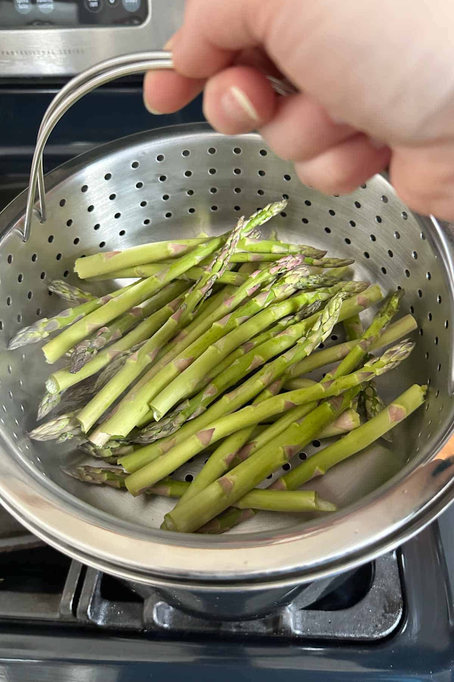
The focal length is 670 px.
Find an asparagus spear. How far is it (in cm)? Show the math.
Location: (258, 416)
Edges: (127, 479), (411, 348)
Span in pixels = sqrt((411 - 127)^2 + (479 - 348)^2) = 313 px
Actual span: about 15.0 cm
Distance = focal length * actual span / span in pixels = 670 * 15.0 / 313 = 32.1 cm
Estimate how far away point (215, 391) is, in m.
0.334
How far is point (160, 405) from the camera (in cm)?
32.5
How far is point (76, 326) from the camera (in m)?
0.351
